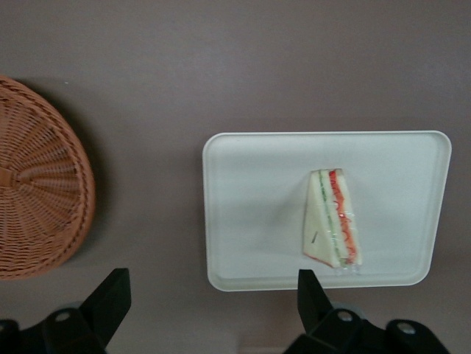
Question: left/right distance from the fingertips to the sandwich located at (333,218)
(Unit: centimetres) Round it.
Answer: 14 to the right

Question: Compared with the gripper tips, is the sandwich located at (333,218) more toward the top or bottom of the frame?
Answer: Top

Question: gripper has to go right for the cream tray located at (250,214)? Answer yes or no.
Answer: Yes

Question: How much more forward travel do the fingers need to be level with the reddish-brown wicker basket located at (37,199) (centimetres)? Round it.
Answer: 27

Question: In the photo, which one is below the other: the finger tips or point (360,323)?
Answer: Point (360,323)

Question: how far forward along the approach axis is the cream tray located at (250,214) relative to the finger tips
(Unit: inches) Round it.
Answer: 11

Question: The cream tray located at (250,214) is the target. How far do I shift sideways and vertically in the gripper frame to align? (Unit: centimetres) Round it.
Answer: 3 to the right, 5 down

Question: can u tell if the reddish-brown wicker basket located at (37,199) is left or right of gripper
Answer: left

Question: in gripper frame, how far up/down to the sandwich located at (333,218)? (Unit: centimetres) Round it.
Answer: 4 down

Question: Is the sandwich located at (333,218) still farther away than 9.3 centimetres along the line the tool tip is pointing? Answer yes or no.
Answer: Yes

